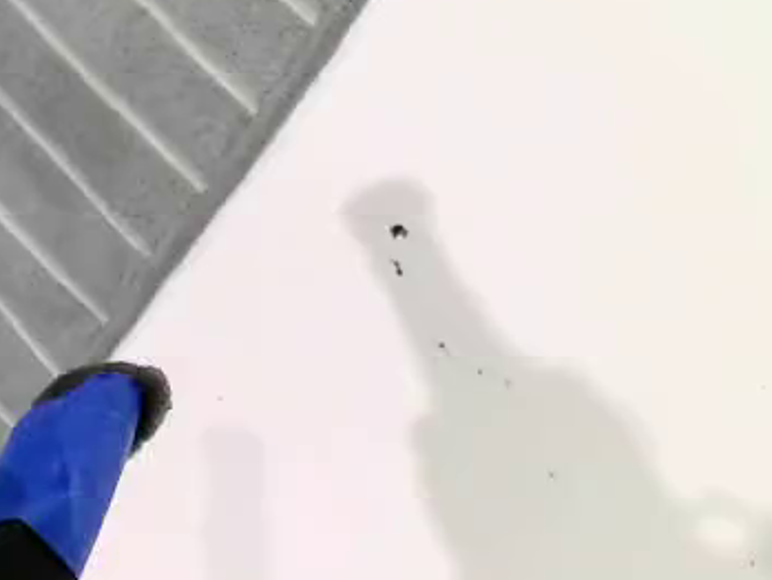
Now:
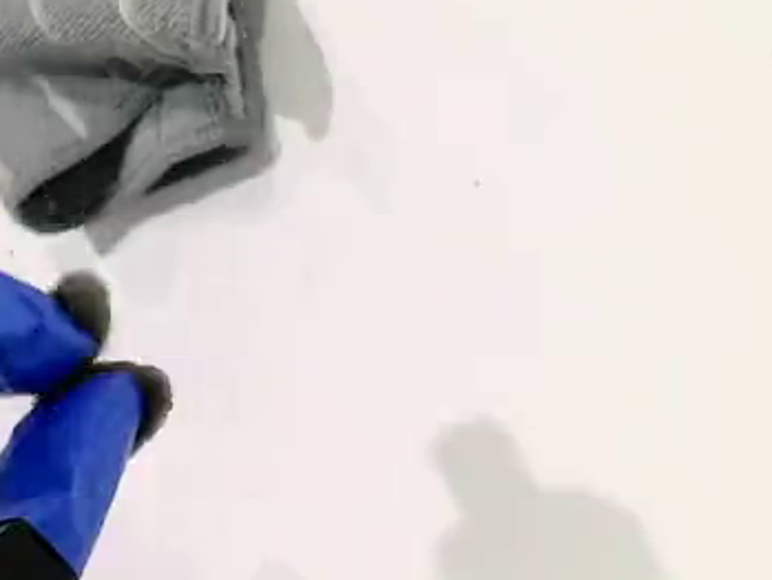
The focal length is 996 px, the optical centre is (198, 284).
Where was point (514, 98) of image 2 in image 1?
[293, 357]
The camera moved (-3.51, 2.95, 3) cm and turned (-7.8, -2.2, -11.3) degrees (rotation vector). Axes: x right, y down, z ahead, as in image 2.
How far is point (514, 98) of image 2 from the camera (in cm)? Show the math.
Same point in image 1: (293, 357)
Lens distortion: small
Without the rotation = (293, 357) rotated by (7.8, 2.2, 11.3) degrees = (328, 243)
Shift in x = 328 - 514 = -186 px
Pixels from centre = 328 - 198 = 130 px
Depth = (focal length * move right - pixels from centre * move ahead) / shift = (996 * (-3.51) - 130 * 3) / (-186) = (-3495.96 - 390) / (-186) = -3885.96 / (-186) = 20.9 cm
